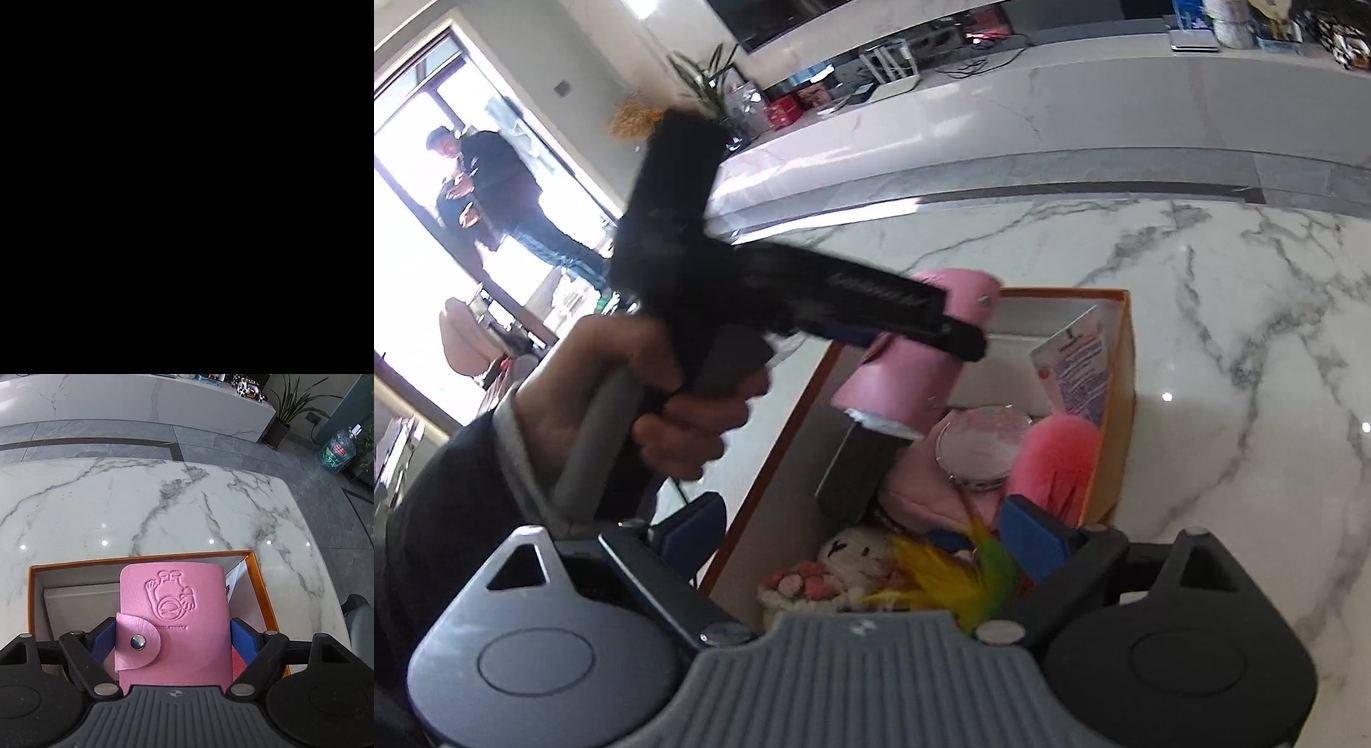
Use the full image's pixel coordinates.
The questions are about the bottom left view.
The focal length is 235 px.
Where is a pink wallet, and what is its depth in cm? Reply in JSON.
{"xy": [174, 626], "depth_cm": 12.9}
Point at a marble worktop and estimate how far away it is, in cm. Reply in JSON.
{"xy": [81, 508], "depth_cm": 30.8}
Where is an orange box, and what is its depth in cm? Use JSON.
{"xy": [32, 601], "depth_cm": 14.6}
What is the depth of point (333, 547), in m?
1.09
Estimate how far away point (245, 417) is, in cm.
111.8
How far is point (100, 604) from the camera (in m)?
0.19
